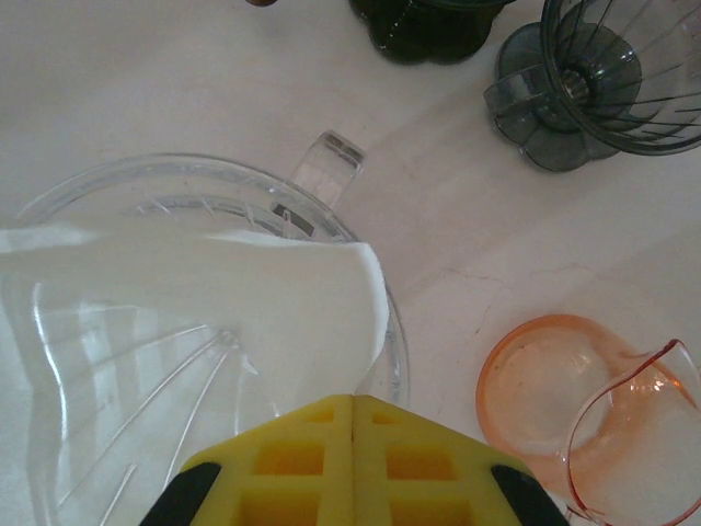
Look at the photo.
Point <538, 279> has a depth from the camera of 11 inches.
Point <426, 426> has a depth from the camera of 3 inches.
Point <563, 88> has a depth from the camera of 7 inches.
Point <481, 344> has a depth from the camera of 11 inches.
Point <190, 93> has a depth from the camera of 10 inches.
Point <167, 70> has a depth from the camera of 10 inches.
